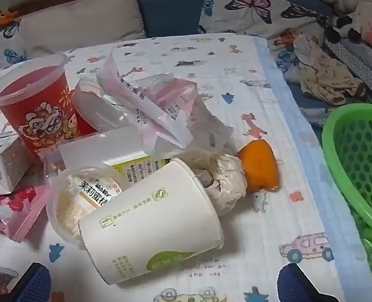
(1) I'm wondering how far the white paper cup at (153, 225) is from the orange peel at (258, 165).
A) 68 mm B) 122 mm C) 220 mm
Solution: B)
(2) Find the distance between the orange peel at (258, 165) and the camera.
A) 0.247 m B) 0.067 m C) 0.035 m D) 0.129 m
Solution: A)
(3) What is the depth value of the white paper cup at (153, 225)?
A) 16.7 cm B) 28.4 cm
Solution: A)
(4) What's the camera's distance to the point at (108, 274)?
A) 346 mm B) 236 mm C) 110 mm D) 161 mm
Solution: D)
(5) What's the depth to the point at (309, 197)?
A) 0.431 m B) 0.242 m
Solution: B)
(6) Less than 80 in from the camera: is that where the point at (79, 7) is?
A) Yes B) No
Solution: A)
